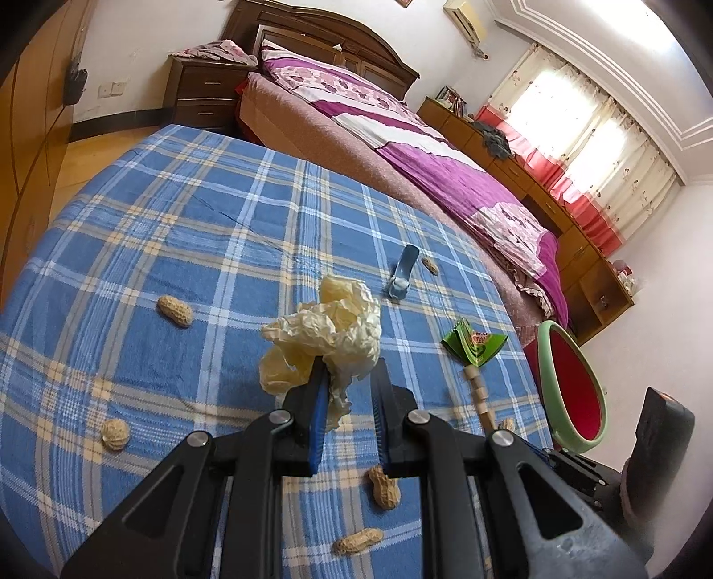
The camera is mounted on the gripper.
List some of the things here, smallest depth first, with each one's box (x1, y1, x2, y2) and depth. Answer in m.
- peanut: [368, 465, 401, 510], 0.134 m
- peanut: [157, 295, 193, 328], 0.148 m
- brown wooden stick: [464, 365, 496, 435], 0.243 m
- green snack wrapper: [442, 318, 507, 367], 0.268 m
- purple white blanket: [262, 41, 568, 327], 0.829 m
- dark wood nightstand: [164, 57, 257, 135], 1.005 m
- wooden cabinet: [418, 98, 633, 345], 2.044 m

